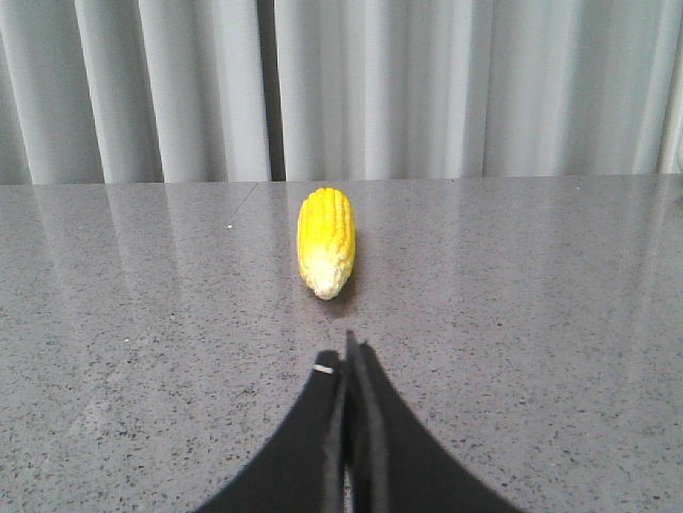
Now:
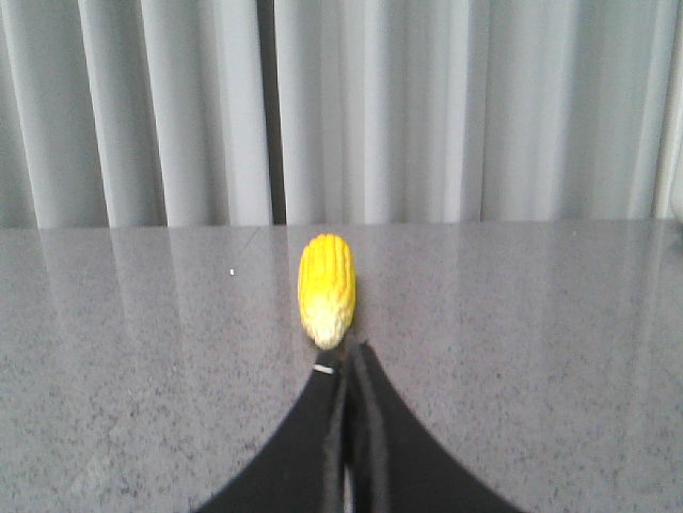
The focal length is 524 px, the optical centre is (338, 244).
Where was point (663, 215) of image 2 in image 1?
[668, 170]
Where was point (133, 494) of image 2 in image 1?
[132, 436]
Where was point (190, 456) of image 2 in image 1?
[189, 401]
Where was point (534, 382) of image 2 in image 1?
[535, 330]
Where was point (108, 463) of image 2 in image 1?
[106, 407]
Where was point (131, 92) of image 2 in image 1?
[123, 42]
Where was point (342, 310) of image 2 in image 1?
[341, 261]
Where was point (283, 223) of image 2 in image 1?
[282, 181]
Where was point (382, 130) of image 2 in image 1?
[383, 82]
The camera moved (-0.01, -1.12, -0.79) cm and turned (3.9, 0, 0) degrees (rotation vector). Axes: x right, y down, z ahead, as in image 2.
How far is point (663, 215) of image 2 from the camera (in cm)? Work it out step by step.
Match in image 1: (668, 170)
Lens distortion: small
Without the rotation = (668, 170) rotated by (-3.9, 0, 0) degrees = (666, 206)
Parallax in y = 206 − 215 = -9 px, too small to triangulate
Estimated depth ≈ 74.0 cm
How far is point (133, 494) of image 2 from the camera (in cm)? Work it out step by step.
Match in image 1: (132, 436)
Lens distortion: small
Without the rotation = (132, 436) rotated by (-3.9, 0, 0) degrees = (126, 478)
Parallax in y = 478 − 494 = -16 px
Pixels from centre = 478 − 244 = 234 px
Depth = (focal length × move down − pixels from centre × move ahead) / parallax = (524 × (-1.12) − 234 × (-0.79)) / (-16) = (-586.88 − (-184.86)) / (-16) = -402.02 / (-16) = 25.1 cm
